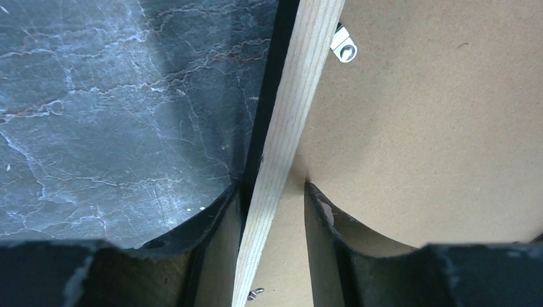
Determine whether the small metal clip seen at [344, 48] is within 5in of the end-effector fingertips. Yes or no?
yes
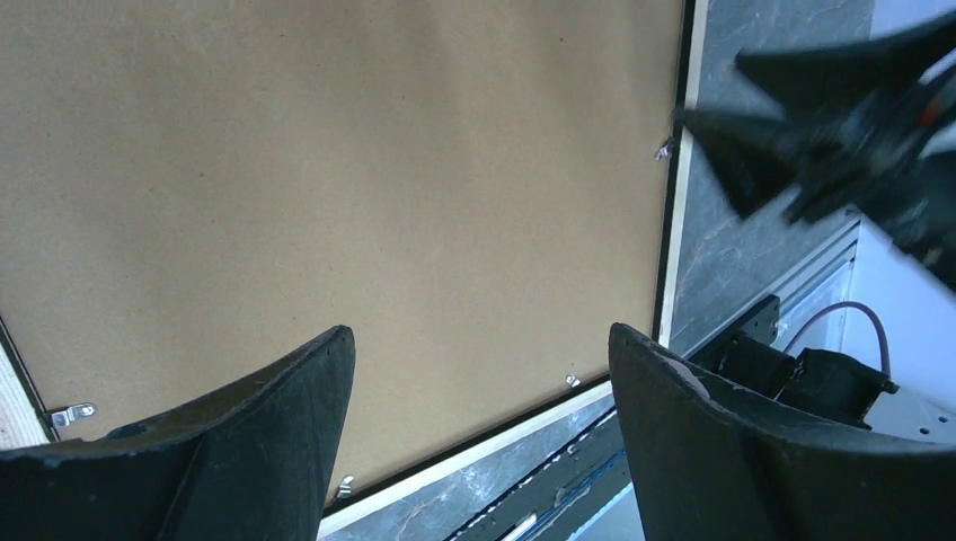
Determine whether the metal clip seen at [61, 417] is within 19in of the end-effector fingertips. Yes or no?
yes
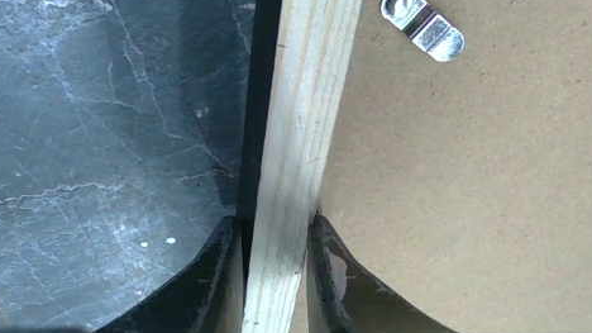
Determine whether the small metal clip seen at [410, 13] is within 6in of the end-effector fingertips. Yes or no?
yes
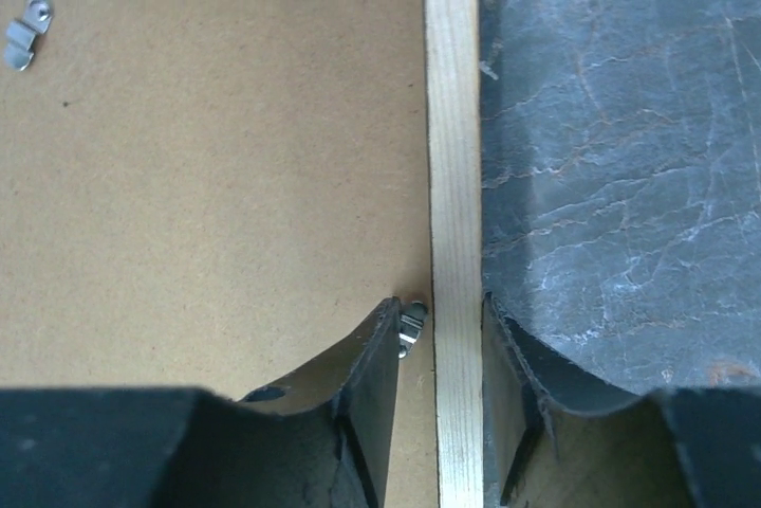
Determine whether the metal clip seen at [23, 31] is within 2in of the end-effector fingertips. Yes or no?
no
